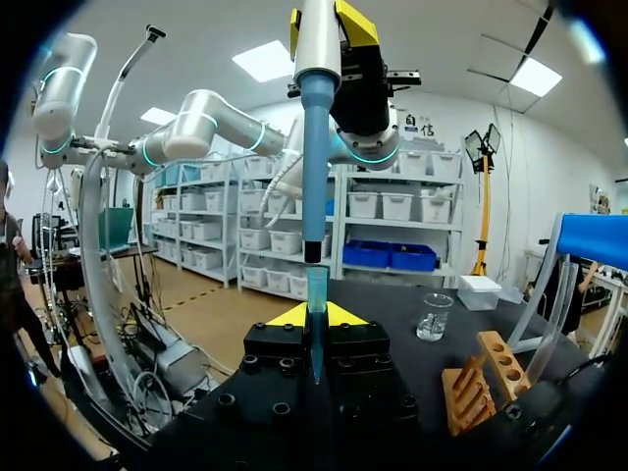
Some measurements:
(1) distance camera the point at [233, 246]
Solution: Roughly 2.59m.
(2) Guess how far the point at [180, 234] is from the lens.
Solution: Roughly 2.77m.
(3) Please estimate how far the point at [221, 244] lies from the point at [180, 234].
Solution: Roughly 1.01m.
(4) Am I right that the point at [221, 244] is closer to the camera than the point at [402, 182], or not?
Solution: No.
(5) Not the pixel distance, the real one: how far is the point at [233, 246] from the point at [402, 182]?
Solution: Roughly 2.22m.
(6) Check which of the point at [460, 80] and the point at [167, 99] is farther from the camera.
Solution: The point at [167, 99].
